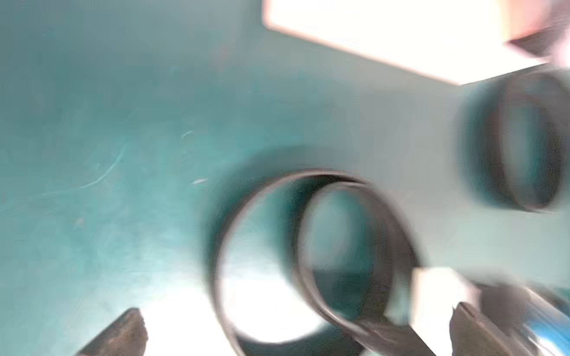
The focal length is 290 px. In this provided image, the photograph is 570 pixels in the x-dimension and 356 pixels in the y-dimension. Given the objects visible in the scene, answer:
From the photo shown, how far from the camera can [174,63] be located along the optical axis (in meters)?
0.22

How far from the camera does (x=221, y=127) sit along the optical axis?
234 millimetres

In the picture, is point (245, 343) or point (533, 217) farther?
point (533, 217)

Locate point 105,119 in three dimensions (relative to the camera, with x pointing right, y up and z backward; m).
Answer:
(-0.123, 0.038, -0.199)

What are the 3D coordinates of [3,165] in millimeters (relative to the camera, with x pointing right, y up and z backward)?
(-170, 7, -176)

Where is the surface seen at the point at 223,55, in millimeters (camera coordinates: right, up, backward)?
(-50, 95, -236)

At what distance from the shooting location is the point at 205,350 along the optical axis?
224 mm

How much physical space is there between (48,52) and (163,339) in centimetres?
19.7

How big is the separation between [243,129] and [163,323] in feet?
0.49

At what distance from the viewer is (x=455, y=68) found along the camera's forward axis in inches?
13.75

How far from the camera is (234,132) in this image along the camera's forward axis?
23.8 cm

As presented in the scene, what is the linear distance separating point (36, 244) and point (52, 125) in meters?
0.07

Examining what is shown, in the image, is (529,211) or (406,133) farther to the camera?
(529,211)

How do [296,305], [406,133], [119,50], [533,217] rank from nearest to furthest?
[119,50] → [296,305] → [406,133] → [533,217]

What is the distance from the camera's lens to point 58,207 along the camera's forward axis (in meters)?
0.19

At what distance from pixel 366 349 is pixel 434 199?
173mm

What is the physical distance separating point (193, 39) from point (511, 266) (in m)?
0.48

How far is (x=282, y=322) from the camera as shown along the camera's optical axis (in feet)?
0.83

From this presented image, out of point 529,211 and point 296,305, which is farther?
point 529,211

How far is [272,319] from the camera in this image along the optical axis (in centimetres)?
24.9

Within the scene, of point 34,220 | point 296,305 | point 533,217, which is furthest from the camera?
point 533,217

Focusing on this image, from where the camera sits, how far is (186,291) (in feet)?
0.72

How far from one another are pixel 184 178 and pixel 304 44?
158mm
